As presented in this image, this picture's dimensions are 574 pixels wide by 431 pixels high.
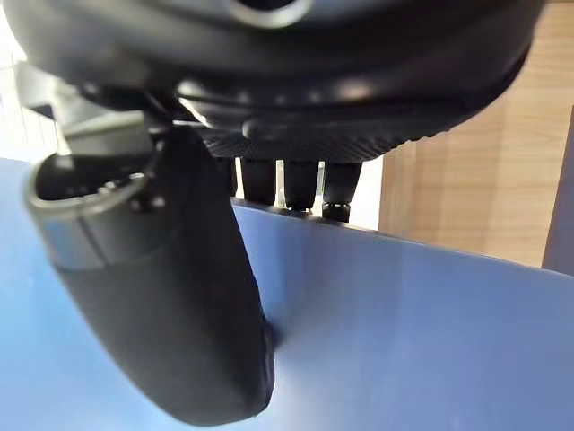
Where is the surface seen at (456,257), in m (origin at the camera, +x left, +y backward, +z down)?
(-0.060, -0.099, 0.015)

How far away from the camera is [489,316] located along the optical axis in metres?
0.100

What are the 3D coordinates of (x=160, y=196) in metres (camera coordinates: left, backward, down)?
(0.024, -0.049, -0.004)

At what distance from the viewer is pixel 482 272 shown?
3.89 inches

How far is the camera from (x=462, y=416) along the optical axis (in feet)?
0.341

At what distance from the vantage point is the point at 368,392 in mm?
106

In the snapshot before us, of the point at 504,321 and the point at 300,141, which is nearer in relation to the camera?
the point at 300,141

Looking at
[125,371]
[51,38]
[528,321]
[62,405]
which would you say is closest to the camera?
[51,38]

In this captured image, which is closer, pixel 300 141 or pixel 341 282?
pixel 300 141

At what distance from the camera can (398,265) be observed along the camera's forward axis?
9.9 centimetres

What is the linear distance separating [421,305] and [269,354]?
0.192ft

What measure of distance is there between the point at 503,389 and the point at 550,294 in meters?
0.040

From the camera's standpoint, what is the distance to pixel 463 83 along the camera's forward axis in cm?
5.3

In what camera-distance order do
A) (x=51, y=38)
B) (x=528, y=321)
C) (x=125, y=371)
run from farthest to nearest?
(x=528, y=321)
(x=125, y=371)
(x=51, y=38)

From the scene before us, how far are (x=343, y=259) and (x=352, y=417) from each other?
6.4 centimetres

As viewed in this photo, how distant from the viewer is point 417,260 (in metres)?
0.099

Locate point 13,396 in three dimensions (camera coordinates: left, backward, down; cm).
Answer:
(16.0, -14.9, 10.4)

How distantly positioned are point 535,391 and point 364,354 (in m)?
0.069

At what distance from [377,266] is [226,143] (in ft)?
0.223

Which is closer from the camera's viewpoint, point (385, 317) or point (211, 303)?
point (211, 303)

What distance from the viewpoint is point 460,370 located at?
0.331 ft

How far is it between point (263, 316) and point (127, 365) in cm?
4.6

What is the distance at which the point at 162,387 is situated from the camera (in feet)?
0.215
